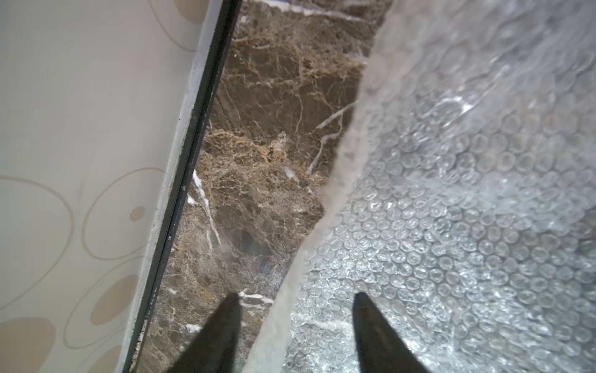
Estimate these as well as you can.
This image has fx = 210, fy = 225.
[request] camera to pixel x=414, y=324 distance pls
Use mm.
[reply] 163 millimeters
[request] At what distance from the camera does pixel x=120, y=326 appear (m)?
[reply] 0.272 meters
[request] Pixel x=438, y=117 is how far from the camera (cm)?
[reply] 14.3 centimeters
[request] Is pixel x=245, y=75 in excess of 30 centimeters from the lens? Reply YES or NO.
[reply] NO
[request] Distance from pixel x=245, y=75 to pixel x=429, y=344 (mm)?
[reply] 247 millimeters
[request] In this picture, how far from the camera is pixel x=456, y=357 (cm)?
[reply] 15.9 centimeters
